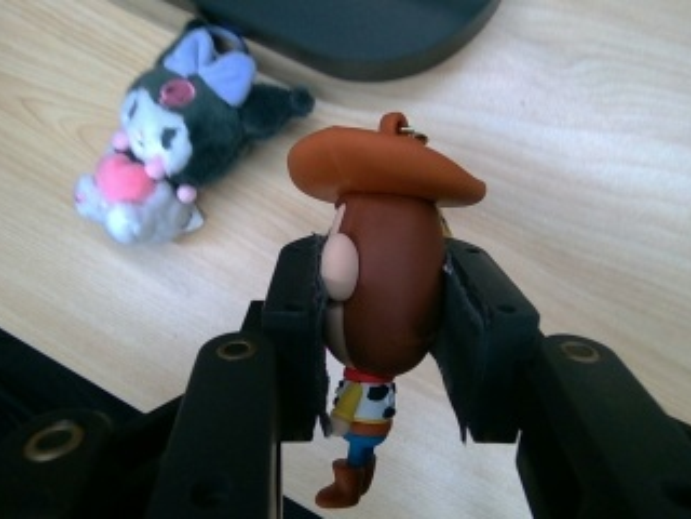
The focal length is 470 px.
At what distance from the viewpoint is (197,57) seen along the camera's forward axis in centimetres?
24.0

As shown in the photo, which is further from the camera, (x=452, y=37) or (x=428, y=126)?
(x=428, y=126)

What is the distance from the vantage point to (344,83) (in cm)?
26.8

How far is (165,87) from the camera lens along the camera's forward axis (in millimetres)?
237

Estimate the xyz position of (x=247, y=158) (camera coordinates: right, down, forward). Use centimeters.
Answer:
(-5.8, -5.9, 27.6)

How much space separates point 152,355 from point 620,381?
10.76 inches

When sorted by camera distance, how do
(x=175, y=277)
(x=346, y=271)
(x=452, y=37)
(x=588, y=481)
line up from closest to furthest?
1. (x=588, y=481)
2. (x=346, y=271)
3. (x=452, y=37)
4. (x=175, y=277)

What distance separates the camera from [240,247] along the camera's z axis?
277 millimetres

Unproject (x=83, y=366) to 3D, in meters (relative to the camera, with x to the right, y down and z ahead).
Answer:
(-0.165, 0.067, 0.292)

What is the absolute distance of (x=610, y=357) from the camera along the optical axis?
0.071 m

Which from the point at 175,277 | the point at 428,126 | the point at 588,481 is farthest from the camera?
the point at 175,277

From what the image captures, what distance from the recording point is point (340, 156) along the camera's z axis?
89 mm

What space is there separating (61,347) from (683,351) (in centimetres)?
35.9

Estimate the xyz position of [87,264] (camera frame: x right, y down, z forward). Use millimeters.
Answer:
(-162, 3, 292)

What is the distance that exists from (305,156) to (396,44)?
19.8 cm

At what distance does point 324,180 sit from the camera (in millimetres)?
95

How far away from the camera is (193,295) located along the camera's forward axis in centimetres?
28.1

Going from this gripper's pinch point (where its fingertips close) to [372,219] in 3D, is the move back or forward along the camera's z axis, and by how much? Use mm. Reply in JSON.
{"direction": "back", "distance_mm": 21}

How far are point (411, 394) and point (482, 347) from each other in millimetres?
199

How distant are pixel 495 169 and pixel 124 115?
0.200 m

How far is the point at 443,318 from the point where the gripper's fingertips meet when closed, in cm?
2.3

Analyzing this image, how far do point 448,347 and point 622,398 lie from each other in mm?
33

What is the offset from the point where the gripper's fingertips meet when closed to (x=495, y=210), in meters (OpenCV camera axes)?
(0.074, -0.033, 0.143)

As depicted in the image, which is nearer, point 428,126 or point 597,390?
point 597,390

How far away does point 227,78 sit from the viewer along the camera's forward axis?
0.234 m

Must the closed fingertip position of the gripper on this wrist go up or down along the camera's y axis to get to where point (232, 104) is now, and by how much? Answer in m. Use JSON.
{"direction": "up", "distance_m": 0.085}

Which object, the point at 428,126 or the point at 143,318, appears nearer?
the point at 428,126
